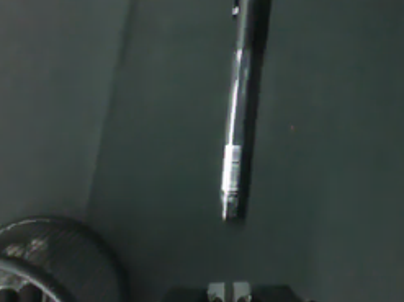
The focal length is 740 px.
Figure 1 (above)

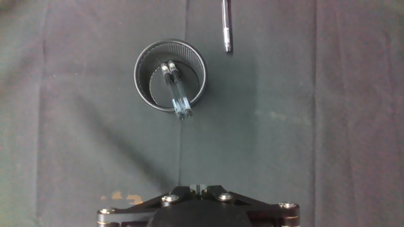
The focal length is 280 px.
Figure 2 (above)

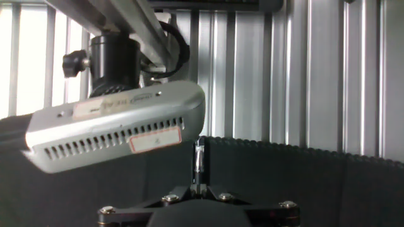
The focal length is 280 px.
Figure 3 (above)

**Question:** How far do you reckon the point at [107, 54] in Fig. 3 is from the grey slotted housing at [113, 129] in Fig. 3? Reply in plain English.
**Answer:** They're about 2.0 inches apart.

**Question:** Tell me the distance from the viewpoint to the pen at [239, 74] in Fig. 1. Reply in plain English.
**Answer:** I'd say 14.3 inches.

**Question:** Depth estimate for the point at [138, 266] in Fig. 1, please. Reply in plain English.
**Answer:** 14.5 inches from the camera.

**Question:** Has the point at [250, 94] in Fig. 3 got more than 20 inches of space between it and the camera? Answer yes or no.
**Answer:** No.

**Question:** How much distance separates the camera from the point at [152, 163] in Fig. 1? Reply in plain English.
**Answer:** I'd say 14.4 inches.

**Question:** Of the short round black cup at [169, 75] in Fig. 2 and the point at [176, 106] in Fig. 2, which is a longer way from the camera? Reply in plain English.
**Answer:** The farther one is the short round black cup at [169, 75] in Fig. 2.

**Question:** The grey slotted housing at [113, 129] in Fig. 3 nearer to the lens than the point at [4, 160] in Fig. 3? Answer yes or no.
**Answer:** Yes.

